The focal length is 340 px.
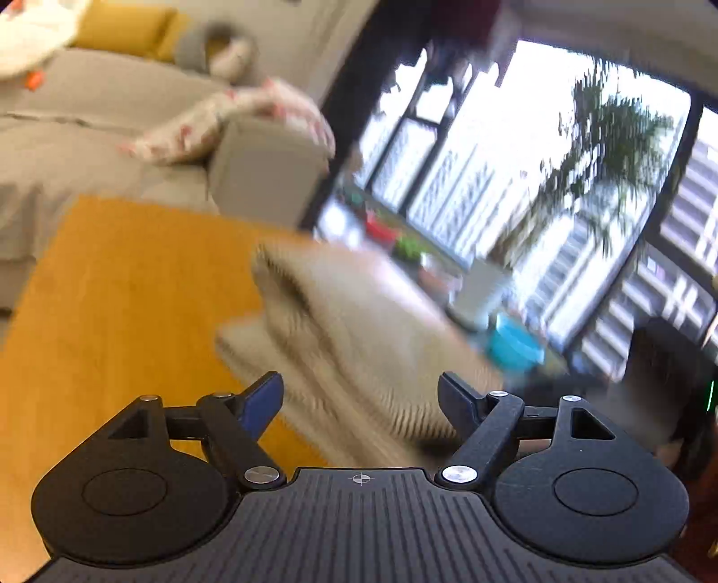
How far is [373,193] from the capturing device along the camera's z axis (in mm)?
3542

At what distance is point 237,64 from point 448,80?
6.509 feet

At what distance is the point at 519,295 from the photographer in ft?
7.13

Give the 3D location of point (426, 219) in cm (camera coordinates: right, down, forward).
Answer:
(61.5, -69.8, 296.7)

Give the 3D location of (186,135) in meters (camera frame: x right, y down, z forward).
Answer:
(-0.452, -0.420, 0.721)

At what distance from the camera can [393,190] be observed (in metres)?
3.30

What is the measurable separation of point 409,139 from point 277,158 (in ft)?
9.27

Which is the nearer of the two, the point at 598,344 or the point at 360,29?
the point at 360,29

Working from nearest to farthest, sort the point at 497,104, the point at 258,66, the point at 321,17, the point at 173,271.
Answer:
the point at 173,271, the point at 321,17, the point at 258,66, the point at 497,104

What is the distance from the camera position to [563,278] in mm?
1898

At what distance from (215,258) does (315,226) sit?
119.6cm

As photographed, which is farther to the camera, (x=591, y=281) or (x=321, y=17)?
(x=591, y=281)

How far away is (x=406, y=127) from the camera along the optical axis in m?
3.14

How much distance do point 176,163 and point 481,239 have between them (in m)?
2.31

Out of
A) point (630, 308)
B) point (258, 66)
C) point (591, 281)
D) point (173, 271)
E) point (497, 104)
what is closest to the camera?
point (173, 271)

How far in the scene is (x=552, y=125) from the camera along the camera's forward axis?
172.9 centimetres

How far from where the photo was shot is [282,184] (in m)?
0.73

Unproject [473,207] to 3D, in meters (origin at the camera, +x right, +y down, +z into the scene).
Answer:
(0.938, -0.719, 2.574)

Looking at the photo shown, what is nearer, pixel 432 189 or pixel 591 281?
pixel 591 281

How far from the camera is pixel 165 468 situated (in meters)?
0.06

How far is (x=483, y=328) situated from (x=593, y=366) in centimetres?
79.4

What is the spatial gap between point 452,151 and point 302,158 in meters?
2.38

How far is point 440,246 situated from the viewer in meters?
2.81
